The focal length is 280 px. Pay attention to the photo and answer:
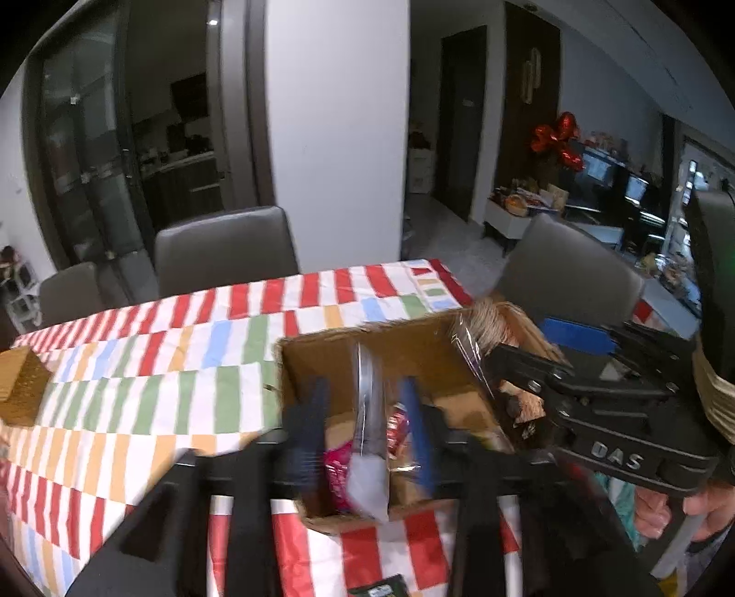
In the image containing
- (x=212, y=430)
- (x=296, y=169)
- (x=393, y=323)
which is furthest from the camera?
(x=296, y=169)

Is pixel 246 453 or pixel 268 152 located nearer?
pixel 246 453

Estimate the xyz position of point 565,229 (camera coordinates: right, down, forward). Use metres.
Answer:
(0.505, -0.208, 0.555)

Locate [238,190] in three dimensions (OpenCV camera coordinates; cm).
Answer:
(-64.8, -62.7, 125.8)

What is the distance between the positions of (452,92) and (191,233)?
312.1cm

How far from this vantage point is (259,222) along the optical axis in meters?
0.615

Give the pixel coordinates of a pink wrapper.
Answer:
(338, 473)

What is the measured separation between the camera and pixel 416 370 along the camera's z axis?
295 millimetres

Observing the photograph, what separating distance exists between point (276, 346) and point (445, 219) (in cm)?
281.5

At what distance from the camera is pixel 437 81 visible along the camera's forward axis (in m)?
2.387

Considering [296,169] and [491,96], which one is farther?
[491,96]

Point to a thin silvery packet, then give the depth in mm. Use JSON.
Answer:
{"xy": [368, 441], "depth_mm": 101}

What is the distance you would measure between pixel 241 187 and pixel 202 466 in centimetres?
145.8

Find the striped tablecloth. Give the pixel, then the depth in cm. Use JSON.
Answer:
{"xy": [161, 368], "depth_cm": 37.6}

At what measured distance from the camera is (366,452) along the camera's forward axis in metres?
0.101

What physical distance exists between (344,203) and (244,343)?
3.282 feet

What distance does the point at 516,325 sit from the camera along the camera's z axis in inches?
10.07

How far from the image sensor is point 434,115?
269.7 centimetres

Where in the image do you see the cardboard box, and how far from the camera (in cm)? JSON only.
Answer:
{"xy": [414, 349], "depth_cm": 27.1}

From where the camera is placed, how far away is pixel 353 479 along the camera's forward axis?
10.2 centimetres

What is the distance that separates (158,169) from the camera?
2.295 metres
